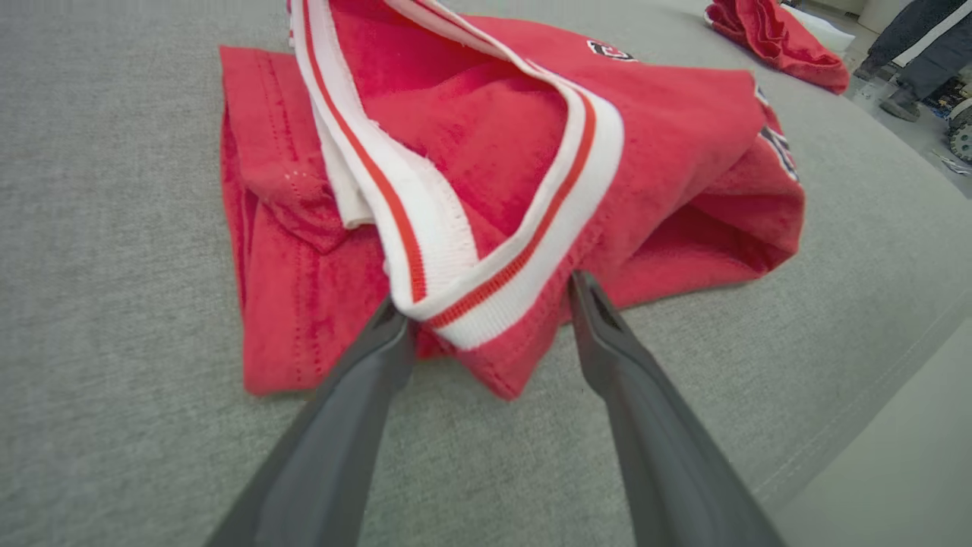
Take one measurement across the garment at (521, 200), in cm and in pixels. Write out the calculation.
True size ≈ 21.1 cm
Endpoints: (224, 195), (803, 205)
Apparent size = √((803 - 224)² + (205 - 195)²) = 579 px
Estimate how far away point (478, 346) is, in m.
0.087
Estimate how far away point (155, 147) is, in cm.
12.9
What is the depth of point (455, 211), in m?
0.104
